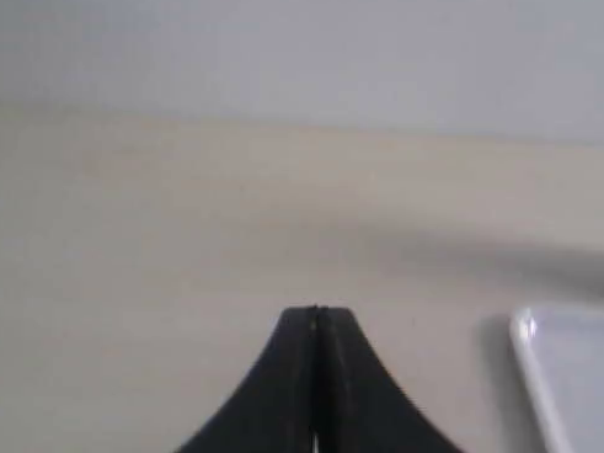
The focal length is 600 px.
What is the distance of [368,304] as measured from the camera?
0.429 meters

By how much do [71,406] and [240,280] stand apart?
0.140 metres

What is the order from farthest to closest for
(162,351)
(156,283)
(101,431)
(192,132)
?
1. (192,132)
2. (156,283)
3. (162,351)
4. (101,431)

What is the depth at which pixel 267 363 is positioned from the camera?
9.4cm

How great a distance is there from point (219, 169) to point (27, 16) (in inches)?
10.24

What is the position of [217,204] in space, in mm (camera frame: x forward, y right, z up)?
(523, -73, 19)

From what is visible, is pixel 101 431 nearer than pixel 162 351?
Yes

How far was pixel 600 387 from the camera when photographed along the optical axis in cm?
37.8

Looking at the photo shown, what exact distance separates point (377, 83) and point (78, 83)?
0.325 m

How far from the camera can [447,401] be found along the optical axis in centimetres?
36.3

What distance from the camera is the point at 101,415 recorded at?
0.341 meters

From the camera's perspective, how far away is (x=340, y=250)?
0.479 m

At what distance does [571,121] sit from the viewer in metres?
0.675

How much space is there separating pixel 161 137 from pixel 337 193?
201mm

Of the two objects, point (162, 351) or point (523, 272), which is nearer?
point (162, 351)

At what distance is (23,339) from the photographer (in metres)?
0.383

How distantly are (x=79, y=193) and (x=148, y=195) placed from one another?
2.24 inches

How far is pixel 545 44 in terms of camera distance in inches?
24.62

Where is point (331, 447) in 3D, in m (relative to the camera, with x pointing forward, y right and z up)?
(0.088, 0.004, -0.031)

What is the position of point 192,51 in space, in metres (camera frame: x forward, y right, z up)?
(0.636, -0.116, 0.186)

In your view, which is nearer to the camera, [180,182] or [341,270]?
[341,270]

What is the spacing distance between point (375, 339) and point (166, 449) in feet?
0.481

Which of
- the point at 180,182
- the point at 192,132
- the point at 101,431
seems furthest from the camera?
the point at 192,132
